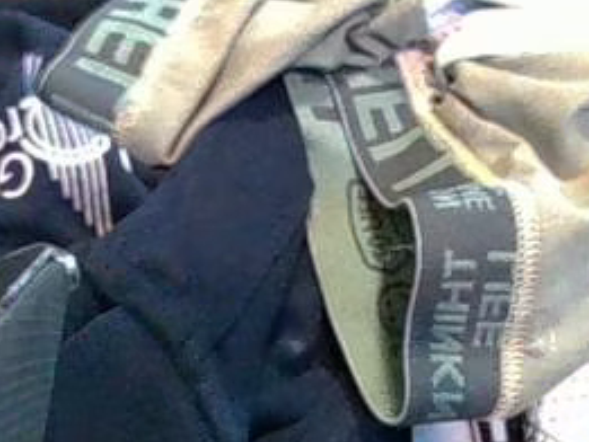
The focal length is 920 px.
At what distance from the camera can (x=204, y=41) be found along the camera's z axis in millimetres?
251

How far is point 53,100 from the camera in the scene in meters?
0.236

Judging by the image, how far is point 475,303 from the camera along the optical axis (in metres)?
0.206

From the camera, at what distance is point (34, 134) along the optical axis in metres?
0.228

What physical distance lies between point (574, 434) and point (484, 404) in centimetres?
3.1

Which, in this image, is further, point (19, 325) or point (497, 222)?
point (497, 222)

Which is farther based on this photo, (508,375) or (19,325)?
(508,375)

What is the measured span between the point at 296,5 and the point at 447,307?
105 millimetres

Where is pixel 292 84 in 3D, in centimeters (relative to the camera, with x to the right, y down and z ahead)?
(-0.1, -3.9, 26.1)

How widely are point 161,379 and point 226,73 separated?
0.309 feet

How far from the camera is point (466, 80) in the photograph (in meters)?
0.247

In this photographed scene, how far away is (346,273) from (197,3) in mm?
88

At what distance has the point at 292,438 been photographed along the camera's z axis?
0.706 feet

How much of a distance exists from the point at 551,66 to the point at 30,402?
177 mm

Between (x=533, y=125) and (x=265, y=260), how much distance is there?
0.077m

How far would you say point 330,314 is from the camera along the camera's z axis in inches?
9.10

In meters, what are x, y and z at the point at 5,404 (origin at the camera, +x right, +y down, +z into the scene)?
(-0.028, 0.017, 0.088)

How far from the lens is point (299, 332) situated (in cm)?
23.2

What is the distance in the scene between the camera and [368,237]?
0.818 ft

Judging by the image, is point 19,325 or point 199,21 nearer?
point 19,325

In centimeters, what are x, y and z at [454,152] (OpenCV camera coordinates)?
(4.2, -1.9, 24.4)
